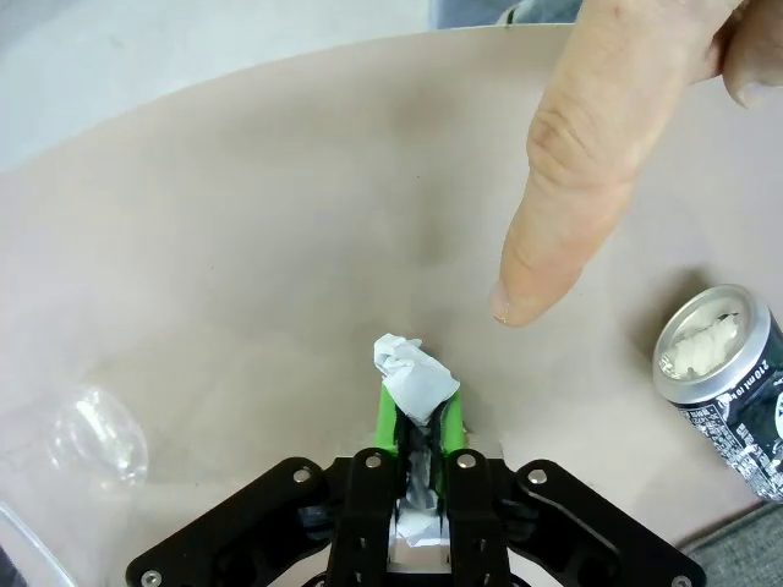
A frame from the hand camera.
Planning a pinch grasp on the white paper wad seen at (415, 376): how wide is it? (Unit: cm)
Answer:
1.8 cm
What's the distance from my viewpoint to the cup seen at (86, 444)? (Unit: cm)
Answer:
17.3 cm
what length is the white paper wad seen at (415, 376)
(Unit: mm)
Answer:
30 mm
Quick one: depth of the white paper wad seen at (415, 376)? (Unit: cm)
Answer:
13.8 cm
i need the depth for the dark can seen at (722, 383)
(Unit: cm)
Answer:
11.1 cm
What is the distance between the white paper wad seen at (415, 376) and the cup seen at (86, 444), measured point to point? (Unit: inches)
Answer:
6.7 in
